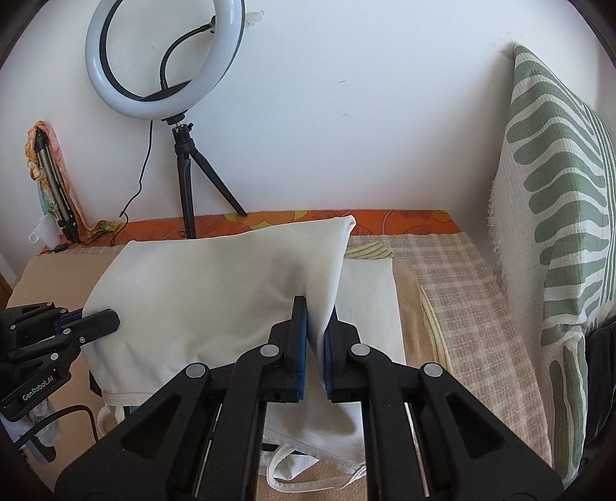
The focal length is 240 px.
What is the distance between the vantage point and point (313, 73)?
11.08 inches

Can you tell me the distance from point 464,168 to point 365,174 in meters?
0.21

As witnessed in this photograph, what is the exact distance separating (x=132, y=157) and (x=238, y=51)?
0.27m

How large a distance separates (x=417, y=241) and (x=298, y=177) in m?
0.23

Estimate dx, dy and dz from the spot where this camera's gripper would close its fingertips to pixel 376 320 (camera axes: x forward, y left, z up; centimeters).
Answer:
(7.6, -6.1, -3.6)

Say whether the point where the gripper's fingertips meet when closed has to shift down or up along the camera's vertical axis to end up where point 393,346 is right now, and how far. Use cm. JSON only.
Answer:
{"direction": "down", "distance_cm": 5.8}

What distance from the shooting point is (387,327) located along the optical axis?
20.3 centimetres

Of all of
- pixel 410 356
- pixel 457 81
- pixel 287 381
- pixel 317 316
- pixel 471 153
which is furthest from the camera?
pixel 471 153

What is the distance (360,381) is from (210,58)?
1.021ft

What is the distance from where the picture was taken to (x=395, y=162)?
38.3cm

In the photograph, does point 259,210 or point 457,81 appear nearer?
point 457,81

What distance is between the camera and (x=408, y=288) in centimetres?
28.8

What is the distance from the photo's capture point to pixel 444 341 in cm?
23.0

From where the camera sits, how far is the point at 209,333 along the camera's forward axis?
5.52 inches

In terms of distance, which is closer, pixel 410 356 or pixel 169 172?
pixel 410 356

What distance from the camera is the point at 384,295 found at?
226mm

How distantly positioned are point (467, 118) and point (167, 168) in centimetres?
55.4

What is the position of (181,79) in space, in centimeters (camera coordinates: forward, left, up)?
(25.8, 19.5, 24.7)

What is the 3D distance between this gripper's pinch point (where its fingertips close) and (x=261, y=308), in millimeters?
30

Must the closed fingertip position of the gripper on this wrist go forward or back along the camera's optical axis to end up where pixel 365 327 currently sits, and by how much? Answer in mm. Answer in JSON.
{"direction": "forward", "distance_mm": 68}

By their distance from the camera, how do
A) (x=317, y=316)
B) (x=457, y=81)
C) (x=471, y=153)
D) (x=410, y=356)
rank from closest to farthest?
(x=317, y=316)
(x=410, y=356)
(x=457, y=81)
(x=471, y=153)

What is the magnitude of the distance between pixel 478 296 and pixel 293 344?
1.092 feet

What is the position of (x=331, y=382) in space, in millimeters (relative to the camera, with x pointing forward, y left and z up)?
(64, -7, -43)

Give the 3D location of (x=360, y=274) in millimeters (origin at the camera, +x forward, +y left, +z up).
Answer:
(239, -52, -33)

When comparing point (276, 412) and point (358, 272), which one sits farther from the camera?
point (358, 272)

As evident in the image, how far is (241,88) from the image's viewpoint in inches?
11.40

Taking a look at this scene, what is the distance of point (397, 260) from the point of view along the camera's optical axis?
32.8 cm
